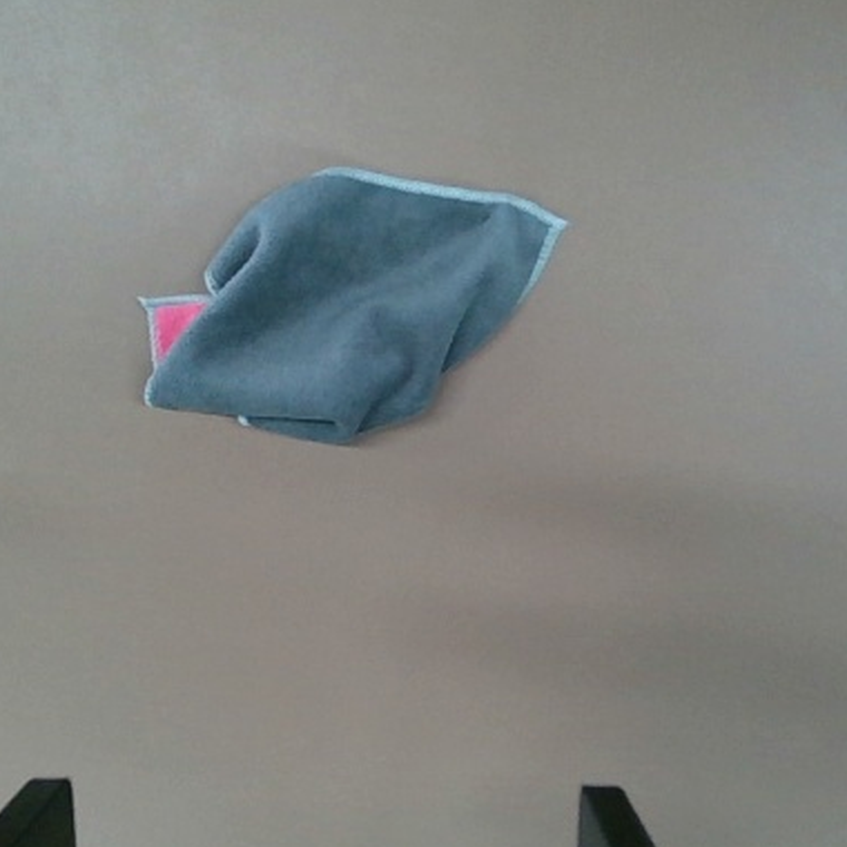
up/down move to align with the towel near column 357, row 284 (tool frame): 14.1 centimetres up
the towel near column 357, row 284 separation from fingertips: 39.8 centimetres
